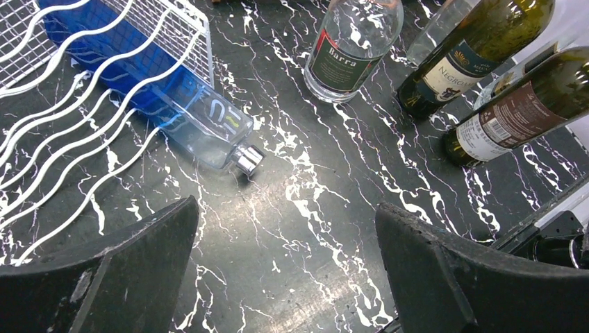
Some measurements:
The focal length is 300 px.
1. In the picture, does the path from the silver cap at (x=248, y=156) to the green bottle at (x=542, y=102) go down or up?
up
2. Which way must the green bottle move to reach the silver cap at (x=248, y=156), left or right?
left
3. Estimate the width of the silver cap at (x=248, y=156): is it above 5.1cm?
no
